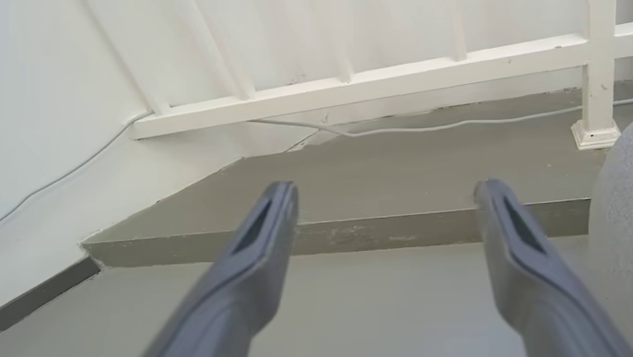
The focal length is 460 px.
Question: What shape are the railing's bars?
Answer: They are straight and narrow.

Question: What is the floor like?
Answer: Smooth, plain and grey

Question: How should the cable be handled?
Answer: Gently, without yanking it

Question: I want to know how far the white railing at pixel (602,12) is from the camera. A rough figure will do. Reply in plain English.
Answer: The white railing at pixel (602,12) sits about 58 cm away.

